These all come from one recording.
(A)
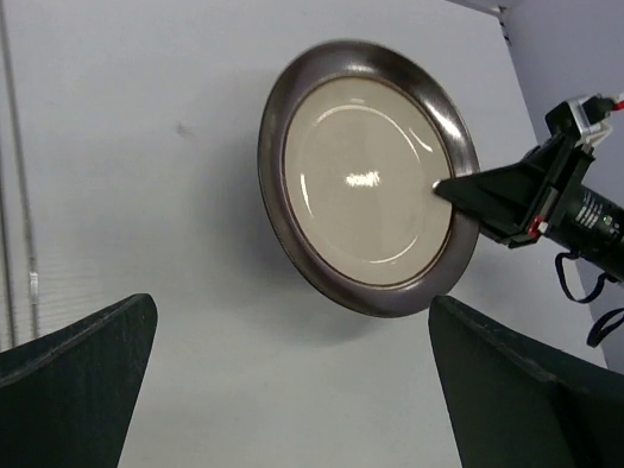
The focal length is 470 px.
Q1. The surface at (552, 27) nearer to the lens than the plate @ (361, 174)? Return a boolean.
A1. False

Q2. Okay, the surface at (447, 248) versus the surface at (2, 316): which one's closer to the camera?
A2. The surface at (2, 316).

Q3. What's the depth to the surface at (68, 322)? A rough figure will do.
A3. 340 millimeters.

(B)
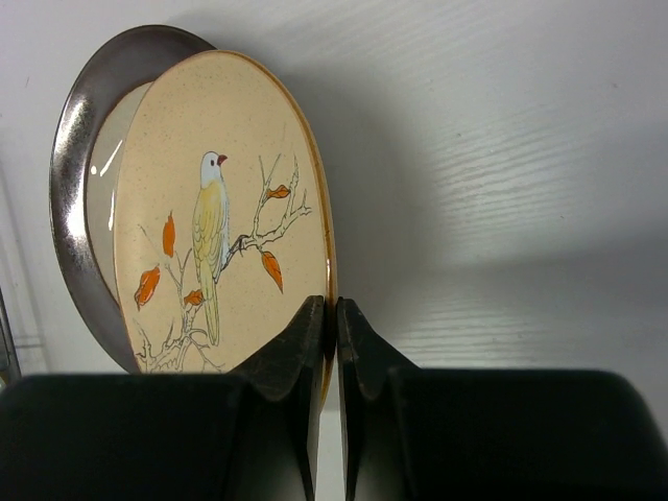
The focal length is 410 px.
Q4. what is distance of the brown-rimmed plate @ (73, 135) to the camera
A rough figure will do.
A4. 309 millimeters.

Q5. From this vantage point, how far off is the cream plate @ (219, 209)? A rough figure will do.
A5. 208 millimeters.

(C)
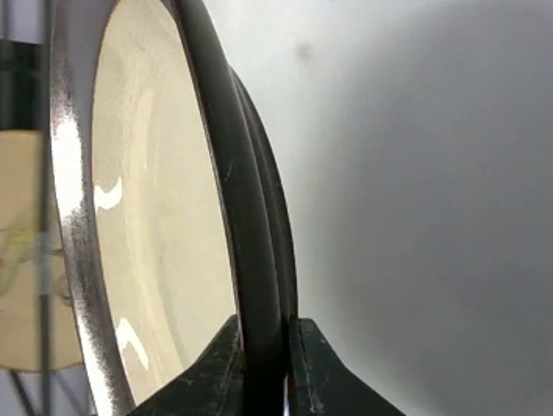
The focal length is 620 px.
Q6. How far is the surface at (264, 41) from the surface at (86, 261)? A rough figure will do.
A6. 194 millimeters.

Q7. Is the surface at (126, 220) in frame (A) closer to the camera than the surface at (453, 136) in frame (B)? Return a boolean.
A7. False

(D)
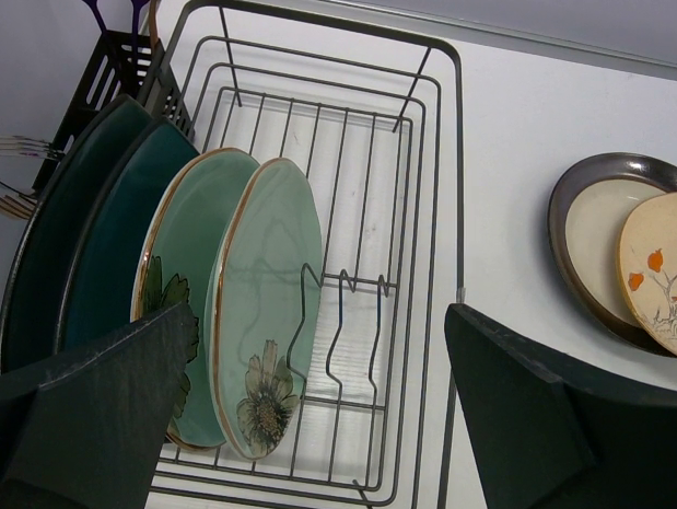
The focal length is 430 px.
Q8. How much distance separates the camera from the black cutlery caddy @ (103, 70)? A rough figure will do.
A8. 348 millimeters.

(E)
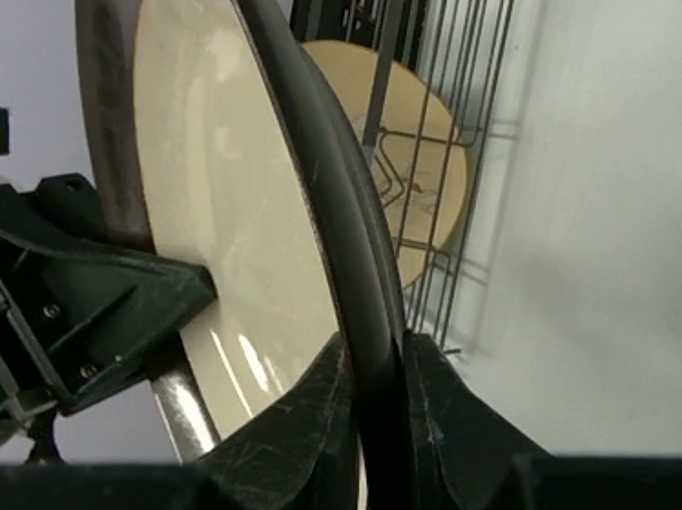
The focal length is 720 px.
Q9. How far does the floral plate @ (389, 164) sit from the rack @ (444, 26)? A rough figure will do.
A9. 188 millimeters.

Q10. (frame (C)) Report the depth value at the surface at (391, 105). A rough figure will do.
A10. 288 millimeters.

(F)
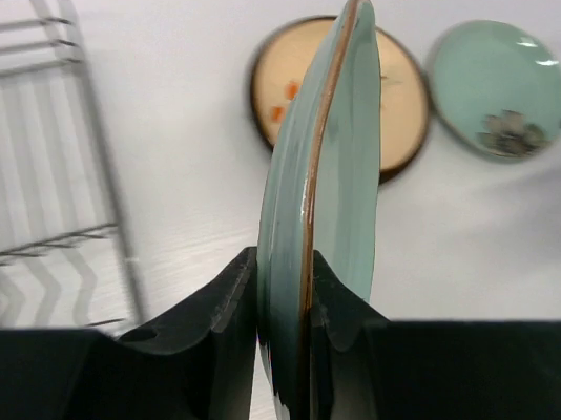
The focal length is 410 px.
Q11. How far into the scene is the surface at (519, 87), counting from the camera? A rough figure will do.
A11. 547 millimeters.

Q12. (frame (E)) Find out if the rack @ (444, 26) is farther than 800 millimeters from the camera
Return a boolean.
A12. False

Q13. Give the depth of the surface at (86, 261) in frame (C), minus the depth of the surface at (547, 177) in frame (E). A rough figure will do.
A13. -194 millimeters.

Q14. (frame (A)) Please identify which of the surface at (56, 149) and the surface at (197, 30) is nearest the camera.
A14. The surface at (56, 149).

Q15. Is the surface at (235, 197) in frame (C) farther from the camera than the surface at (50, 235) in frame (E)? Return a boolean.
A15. False

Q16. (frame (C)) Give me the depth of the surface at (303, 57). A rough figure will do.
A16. 354 millimeters.

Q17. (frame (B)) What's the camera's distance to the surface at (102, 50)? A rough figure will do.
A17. 271 millimeters.

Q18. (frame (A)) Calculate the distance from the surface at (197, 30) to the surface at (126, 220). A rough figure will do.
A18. 219 millimeters.

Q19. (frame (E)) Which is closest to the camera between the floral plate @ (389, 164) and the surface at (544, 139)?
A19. The surface at (544, 139).

